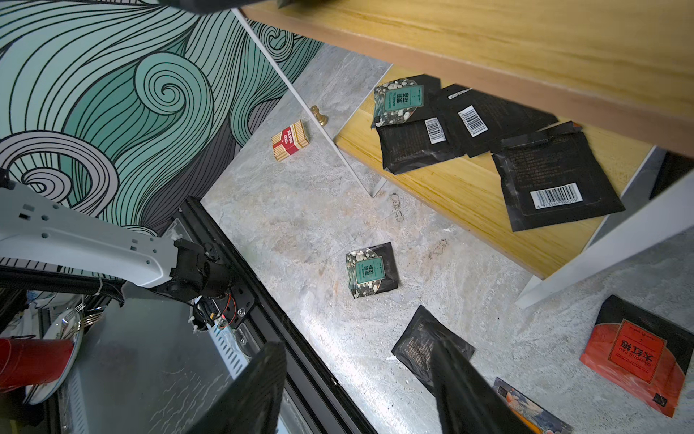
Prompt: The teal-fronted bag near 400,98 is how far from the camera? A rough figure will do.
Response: 310 millimeters

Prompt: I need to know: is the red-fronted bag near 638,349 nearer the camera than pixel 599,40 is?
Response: Nope

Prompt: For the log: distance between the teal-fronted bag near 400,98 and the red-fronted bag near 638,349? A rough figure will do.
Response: 383 millimeters

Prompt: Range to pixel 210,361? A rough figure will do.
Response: 472 millimeters

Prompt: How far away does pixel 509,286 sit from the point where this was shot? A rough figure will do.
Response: 342 millimeters

